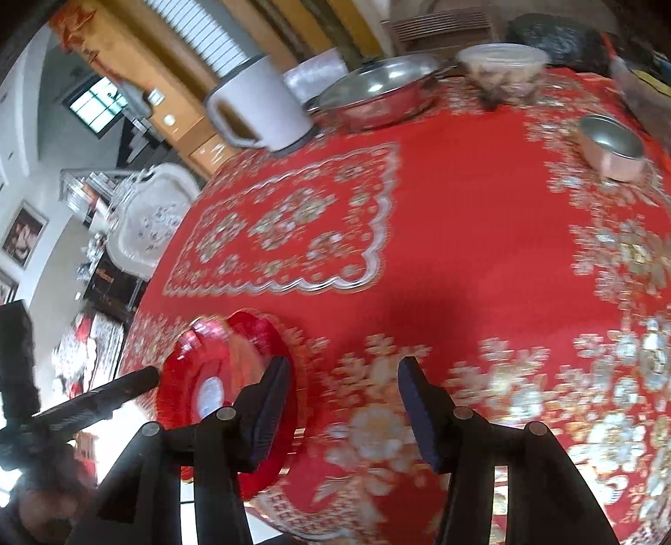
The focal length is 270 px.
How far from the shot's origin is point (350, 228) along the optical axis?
1.110 feet

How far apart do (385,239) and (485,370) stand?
0.178 metres

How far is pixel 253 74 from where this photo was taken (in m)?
0.426

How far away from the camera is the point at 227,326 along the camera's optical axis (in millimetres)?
221

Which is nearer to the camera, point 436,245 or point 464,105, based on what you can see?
point 436,245

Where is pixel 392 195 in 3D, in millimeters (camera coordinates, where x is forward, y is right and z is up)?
(334, 73, 101)

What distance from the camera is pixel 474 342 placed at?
7.63 inches

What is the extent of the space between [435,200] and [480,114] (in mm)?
225

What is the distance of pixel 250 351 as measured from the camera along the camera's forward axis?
218 mm

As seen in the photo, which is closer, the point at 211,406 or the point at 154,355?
the point at 211,406

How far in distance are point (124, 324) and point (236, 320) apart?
3.612 m

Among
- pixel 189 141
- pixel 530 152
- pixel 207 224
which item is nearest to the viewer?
pixel 530 152

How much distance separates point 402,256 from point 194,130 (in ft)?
4.562

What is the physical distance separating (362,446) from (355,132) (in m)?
0.519

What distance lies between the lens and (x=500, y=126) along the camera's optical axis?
12.11 inches

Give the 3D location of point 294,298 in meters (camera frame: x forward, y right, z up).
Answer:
(0.323, -0.050, -0.031)

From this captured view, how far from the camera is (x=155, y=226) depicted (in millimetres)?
948

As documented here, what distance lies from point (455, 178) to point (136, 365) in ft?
2.413

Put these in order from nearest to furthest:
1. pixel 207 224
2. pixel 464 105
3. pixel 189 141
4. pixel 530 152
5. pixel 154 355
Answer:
pixel 530 152 < pixel 464 105 < pixel 154 355 < pixel 207 224 < pixel 189 141

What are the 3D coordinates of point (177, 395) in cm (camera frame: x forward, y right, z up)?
(24.0, -17.9, -13.4)

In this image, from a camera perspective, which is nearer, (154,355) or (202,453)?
(202,453)

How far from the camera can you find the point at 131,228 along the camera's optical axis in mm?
876

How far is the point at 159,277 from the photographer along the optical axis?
644 mm
